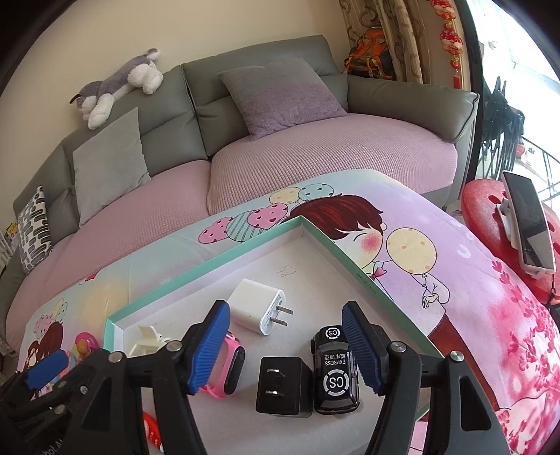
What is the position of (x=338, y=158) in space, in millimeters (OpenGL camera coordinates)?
(126, 204, -453)

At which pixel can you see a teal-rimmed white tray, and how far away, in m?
[347, 263], 0.198 m

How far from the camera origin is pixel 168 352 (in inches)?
2.64

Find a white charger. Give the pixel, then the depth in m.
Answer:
(257, 310), 0.177 m

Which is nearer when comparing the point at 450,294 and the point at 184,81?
the point at 450,294

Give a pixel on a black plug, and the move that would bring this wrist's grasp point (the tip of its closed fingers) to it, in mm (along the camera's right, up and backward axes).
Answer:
(282,386), offset (-2, -45, 22)

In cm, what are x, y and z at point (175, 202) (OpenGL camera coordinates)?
(-27.1, 11.1, -48.3)

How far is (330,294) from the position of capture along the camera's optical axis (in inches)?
7.94

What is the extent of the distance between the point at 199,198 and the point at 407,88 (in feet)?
2.992

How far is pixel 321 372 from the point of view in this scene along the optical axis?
128 mm

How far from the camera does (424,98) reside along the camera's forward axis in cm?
53.3

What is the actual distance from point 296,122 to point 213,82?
0.459m

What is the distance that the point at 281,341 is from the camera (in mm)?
178

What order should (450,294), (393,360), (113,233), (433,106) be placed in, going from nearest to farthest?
(393,360), (450,294), (113,233), (433,106)

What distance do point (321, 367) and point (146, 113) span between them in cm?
108.9

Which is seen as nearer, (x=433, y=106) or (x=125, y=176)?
(x=433, y=106)

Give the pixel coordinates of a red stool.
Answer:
[482, 215]

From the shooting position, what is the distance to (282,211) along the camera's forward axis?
317 mm

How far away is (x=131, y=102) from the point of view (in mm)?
632

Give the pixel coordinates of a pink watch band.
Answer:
[229, 364]

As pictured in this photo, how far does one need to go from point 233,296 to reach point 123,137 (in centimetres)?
89.6

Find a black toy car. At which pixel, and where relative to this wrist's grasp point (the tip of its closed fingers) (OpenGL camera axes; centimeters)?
[334, 374], offset (3.2, -4.9, 0.6)

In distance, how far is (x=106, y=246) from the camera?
0.414 meters
